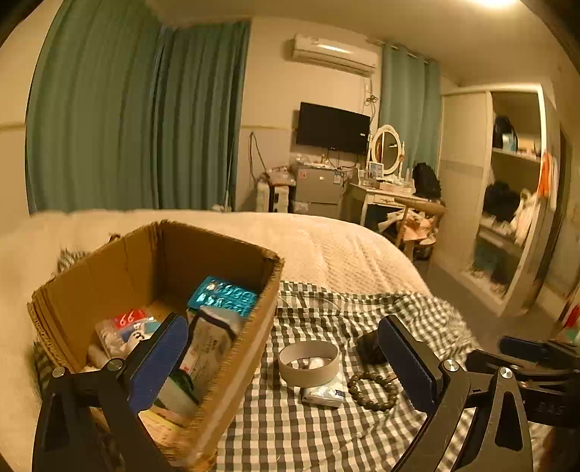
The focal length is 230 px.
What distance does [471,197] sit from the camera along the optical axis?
1.825 m

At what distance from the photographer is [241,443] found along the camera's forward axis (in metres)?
0.176

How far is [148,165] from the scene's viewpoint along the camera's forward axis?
191.7 cm

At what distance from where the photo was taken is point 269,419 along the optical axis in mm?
214

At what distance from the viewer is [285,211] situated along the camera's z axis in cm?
194.3

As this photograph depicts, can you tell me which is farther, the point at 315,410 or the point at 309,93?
the point at 309,93

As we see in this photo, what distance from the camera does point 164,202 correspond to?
216.6cm

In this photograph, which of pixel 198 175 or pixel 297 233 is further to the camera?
pixel 198 175

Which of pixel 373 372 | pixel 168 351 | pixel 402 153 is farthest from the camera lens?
pixel 402 153

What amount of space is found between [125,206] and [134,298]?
1.747m

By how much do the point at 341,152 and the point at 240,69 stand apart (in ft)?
4.368

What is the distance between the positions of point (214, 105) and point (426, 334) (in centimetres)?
238.0

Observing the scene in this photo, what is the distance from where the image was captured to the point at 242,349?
0.171 metres

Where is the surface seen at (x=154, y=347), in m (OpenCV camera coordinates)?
(-0.051, 0.042, 0.070)

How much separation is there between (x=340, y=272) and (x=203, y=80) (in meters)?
2.325

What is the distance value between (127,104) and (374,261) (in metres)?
2.068

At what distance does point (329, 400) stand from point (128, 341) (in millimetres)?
265

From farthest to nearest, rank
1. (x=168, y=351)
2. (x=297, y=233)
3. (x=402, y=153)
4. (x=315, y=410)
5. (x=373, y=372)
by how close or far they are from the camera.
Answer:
(x=402, y=153) > (x=297, y=233) > (x=373, y=372) > (x=315, y=410) > (x=168, y=351)

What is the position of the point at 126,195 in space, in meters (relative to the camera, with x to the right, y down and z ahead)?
(-1.385, -0.365, 1.610)

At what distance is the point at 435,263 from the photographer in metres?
2.260

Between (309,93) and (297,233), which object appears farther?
(309,93)

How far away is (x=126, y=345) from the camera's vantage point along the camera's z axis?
0.700 feet

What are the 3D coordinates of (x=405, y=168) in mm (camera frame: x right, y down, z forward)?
(1284, -758, 2273)
